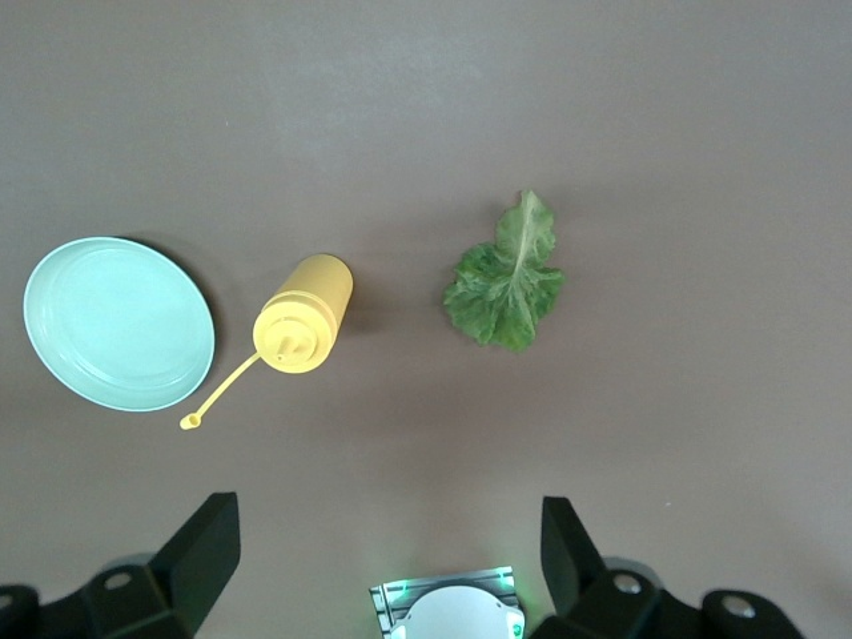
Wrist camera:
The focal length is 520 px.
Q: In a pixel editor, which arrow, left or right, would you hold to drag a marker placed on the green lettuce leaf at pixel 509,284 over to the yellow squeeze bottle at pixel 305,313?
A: left
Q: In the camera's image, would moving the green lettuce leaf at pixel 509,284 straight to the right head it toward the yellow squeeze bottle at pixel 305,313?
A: no
